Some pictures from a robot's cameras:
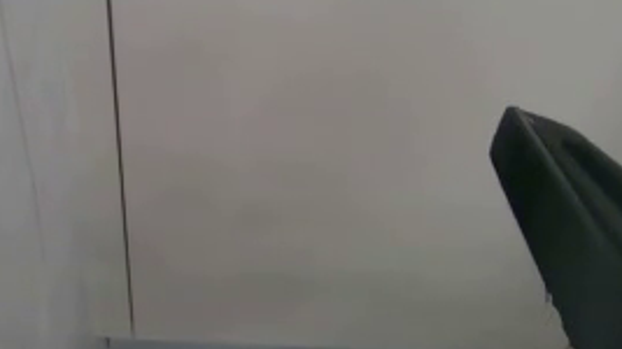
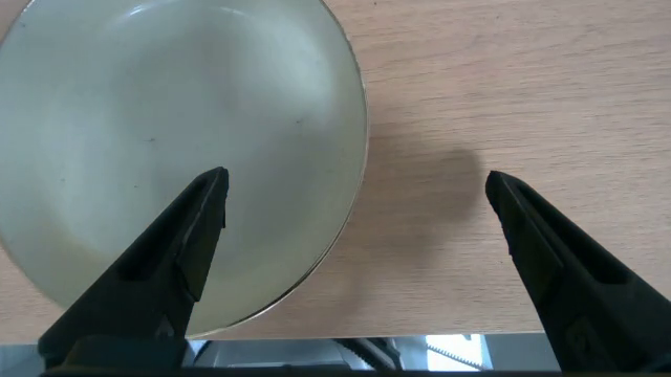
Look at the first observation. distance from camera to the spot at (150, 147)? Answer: 21.2 inches.
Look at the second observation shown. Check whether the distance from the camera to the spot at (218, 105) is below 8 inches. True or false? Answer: True.
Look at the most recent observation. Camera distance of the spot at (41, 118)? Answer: 5.9 inches.
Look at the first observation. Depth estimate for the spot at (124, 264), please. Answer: 24.7 inches.
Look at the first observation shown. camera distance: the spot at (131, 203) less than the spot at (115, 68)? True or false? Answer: False.
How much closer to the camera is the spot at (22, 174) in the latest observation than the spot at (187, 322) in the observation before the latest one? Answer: 21.5 inches.
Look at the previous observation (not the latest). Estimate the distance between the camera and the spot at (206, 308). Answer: 26.7 inches.
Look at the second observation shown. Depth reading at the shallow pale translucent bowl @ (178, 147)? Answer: 6.1 inches.
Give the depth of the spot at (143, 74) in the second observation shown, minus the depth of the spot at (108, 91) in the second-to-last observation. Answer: -13.6 inches.
